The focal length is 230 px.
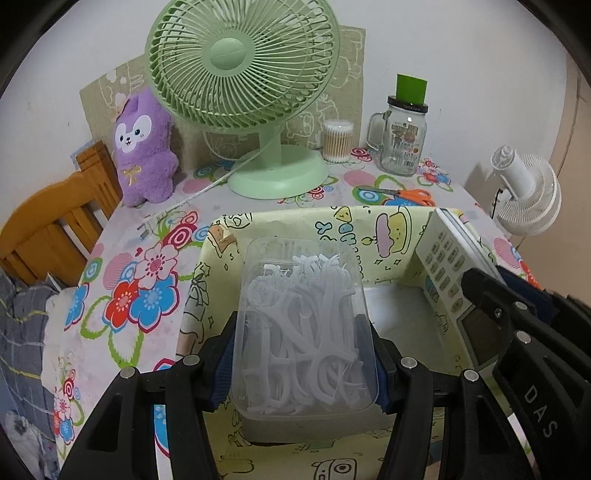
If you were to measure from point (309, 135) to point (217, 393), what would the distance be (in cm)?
47.6

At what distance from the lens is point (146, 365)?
0.548 ft

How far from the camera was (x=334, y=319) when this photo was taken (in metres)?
0.097

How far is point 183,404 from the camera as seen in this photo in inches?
2.04

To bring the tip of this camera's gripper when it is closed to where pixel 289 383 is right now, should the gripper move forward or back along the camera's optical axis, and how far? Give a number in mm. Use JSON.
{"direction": "back", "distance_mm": 51}

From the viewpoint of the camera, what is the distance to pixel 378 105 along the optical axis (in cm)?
38.8

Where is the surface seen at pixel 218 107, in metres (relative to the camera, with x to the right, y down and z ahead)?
(-0.083, -0.158, 0.190)

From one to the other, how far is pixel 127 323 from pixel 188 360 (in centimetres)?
19.8

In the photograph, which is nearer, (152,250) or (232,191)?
(152,250)

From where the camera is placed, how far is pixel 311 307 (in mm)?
101

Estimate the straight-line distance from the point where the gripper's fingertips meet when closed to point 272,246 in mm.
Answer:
44

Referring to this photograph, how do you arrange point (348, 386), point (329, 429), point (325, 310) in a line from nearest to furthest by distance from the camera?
point (348, 386), point (325, 310), point (329, 429)

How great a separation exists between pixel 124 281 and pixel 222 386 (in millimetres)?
258

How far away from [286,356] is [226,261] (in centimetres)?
8.2

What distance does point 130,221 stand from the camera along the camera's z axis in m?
0.318

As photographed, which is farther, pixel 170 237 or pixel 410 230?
pixel 170 237

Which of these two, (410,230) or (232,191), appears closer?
(410,230)

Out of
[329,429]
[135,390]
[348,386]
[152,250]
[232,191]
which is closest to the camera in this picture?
[135,390]

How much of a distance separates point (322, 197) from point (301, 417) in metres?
0.293

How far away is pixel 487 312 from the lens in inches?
3.17

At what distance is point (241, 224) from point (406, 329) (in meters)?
0.163

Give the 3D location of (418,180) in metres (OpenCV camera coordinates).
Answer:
(0.222, -0.142, 0.358)

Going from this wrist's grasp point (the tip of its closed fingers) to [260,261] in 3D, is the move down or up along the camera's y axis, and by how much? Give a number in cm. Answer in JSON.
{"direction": "up", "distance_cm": 3.3}

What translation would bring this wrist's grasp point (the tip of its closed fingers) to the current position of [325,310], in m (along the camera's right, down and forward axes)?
(0.013, -0.011, -0.031)

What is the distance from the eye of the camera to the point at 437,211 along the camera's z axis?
13.8cm

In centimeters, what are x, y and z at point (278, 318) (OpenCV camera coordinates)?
(-0.8, 2.7, 9.8)

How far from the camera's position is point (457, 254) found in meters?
0.118
